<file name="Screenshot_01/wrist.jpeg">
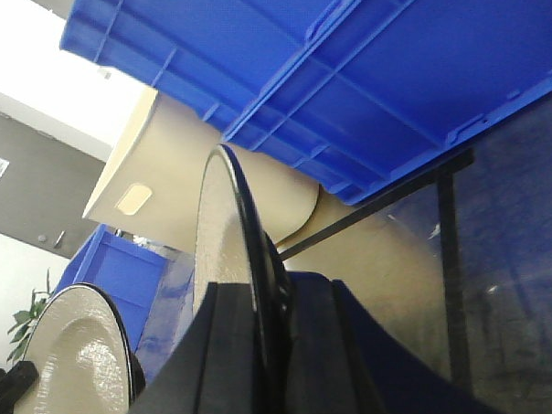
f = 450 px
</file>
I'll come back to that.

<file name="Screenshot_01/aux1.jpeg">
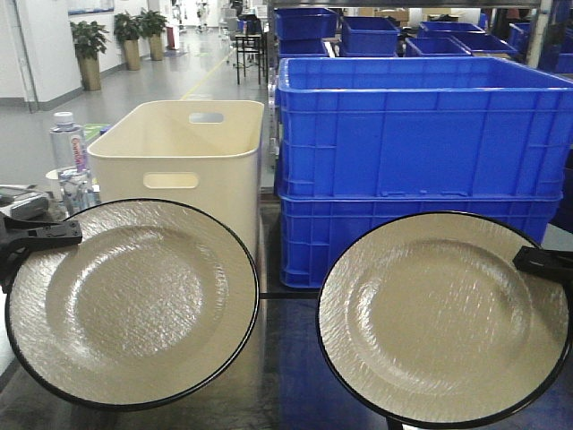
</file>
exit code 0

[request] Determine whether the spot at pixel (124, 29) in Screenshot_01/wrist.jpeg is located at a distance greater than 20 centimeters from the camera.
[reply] Yes
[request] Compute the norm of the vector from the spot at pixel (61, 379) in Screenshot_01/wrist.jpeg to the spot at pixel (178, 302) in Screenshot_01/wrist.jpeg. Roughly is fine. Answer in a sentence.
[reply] The distance is about 45 centimeters.
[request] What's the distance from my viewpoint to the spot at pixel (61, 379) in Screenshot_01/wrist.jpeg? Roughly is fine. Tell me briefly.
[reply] 39 centimeters or so.
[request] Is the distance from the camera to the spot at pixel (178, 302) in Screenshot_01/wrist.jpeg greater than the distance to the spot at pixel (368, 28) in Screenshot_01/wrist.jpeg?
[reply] Yes
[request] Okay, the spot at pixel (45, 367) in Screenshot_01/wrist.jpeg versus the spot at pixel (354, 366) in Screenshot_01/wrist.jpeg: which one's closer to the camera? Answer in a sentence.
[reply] The spot at pixel (354, 366) in Screenshot_01/wrist.jpeg is closer.
